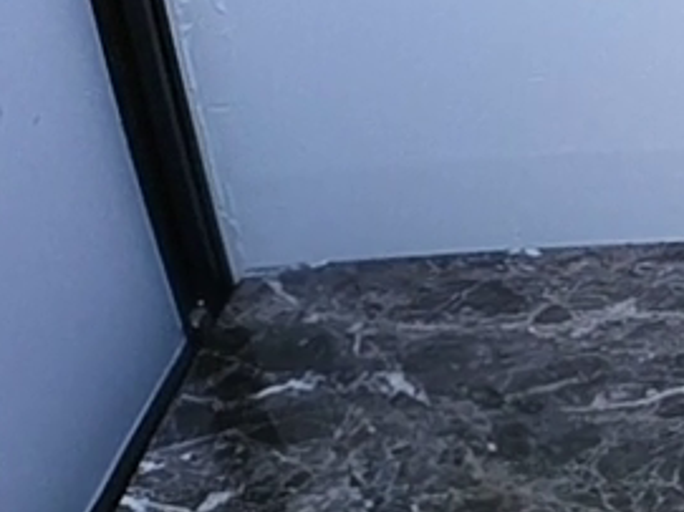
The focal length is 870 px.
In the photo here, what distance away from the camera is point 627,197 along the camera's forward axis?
45.3cm

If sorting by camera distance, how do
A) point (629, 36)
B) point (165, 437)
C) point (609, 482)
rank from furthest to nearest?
point (629, 36), point (165, 437), point (609, 482)

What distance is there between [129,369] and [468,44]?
0.802ft

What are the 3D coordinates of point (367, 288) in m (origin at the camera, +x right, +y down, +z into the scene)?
(0.013, 0.017, 0.436)

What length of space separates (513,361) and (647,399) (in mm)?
61

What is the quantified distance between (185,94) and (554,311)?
0.237m

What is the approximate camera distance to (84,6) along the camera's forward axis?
0.435 meters

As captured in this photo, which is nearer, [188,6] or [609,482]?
[609,482]

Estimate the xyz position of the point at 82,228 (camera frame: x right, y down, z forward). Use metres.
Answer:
(-0.130, -0.016, 0.422)

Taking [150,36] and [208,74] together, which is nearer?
[150,36]

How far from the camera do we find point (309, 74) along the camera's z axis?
1.519 feet

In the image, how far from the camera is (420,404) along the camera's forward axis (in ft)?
1.119

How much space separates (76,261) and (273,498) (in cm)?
17.4

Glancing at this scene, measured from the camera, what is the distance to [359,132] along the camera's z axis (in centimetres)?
47.2

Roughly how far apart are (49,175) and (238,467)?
17.1 cm

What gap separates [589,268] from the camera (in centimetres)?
41.4

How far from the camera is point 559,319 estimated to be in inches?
14.89

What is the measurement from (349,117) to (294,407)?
0.592 feet

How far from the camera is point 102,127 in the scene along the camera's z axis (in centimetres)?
44.6

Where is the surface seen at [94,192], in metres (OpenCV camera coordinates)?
(-0.127, -0.034, 0.435)

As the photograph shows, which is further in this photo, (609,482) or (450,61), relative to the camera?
(450,61)

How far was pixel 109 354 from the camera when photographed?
1.424 ft

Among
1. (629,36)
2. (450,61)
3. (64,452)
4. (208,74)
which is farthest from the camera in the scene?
(208,74)
